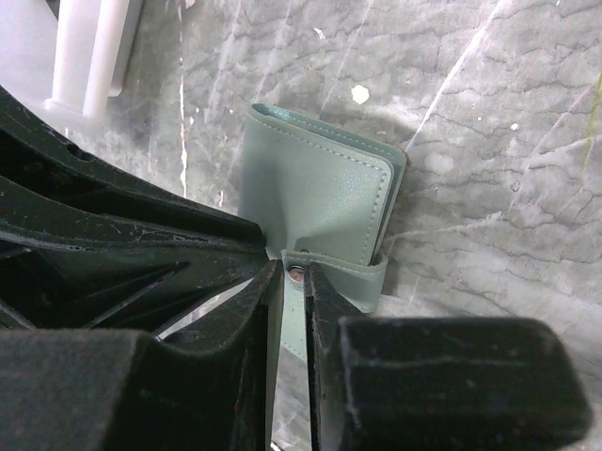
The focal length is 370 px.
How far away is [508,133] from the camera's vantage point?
112mm

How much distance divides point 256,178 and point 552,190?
0.111 metres

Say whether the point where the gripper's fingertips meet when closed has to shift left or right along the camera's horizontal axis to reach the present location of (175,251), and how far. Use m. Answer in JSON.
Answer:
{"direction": "left", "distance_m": 0.045}

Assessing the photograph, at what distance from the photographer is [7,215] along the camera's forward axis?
9.7 centimetres

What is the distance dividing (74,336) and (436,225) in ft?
0.399

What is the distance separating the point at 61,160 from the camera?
0.124m

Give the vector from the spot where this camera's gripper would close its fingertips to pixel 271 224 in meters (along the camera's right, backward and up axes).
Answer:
(-0.013, -0.015, 0.016)

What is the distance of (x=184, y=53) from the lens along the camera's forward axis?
0.199 m

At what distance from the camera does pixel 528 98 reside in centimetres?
10.6

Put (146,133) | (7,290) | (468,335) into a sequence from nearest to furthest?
(468,335), (7,290), (146,133)

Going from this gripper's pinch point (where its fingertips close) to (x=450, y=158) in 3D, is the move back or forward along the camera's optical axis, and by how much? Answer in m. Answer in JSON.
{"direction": "back", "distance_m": 0.025}

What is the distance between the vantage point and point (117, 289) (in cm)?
13.7

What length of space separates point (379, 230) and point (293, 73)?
7.7 centimetres

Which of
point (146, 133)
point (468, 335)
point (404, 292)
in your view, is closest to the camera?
point (468, 335)

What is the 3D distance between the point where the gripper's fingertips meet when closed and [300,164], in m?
0.040

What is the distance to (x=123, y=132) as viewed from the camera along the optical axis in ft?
0.867

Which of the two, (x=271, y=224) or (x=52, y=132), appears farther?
(x=271, y=224)

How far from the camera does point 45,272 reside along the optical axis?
0.404ft

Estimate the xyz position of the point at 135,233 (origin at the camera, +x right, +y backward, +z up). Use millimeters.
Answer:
(-59, -126, -4)

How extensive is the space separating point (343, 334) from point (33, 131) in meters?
0.136

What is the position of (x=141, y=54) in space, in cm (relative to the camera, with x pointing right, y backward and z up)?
(-10.3, -22.6, 10.4)

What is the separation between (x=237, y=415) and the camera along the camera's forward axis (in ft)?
0.206

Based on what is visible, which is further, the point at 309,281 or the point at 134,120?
the point at 134,120

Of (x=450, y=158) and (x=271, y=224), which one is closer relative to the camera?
(x=450, y=158)

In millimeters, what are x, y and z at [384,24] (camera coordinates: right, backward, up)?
(26, -127, 69)

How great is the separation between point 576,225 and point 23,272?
0.171 meters

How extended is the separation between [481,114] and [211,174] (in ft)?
0.480
